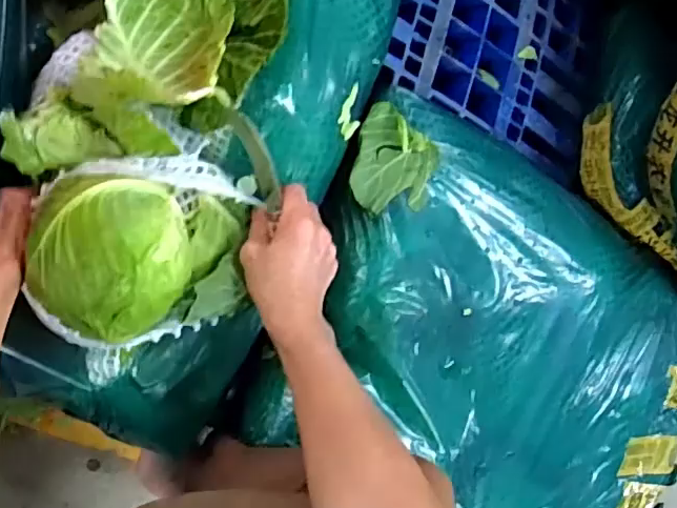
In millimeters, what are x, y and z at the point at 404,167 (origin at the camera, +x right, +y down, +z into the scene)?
(69, -83, 633)

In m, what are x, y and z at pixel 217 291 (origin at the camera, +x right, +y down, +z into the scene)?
(-0.097, 0.030, 0.510)

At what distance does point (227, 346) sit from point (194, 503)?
0.14 metres

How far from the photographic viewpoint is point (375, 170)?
626 mm

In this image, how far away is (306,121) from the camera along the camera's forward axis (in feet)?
1.87

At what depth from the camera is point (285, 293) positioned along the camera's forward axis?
495 millimetres

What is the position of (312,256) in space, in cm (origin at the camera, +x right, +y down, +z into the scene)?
(-2.1, 0.2, 51.3)

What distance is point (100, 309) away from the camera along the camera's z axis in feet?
1.47

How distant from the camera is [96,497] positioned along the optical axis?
81.6 cm

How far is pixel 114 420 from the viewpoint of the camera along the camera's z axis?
1.768ft

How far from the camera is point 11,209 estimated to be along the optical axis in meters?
0.50

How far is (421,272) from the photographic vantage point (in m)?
0.63

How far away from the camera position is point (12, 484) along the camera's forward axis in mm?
743
